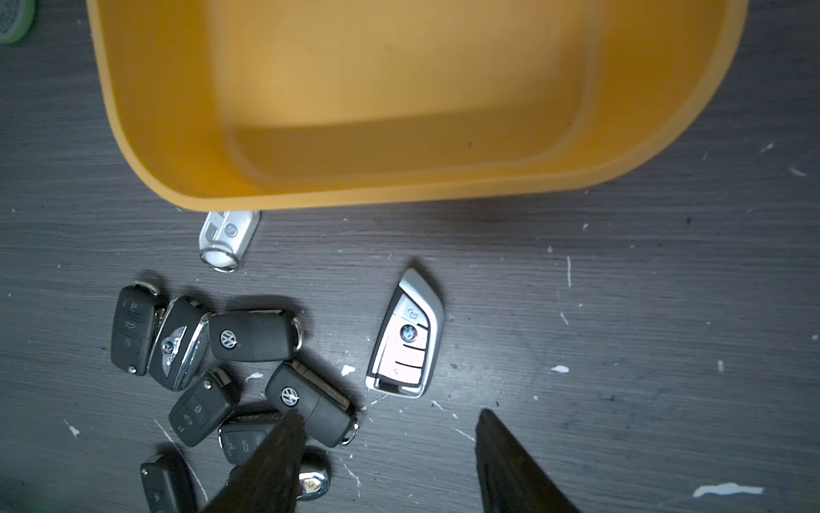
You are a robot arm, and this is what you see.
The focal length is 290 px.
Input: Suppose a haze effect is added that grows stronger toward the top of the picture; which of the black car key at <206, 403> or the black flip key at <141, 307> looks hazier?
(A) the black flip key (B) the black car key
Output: (A) the black flip key
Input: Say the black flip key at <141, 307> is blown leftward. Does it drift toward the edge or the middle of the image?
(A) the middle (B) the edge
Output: (B) the edge
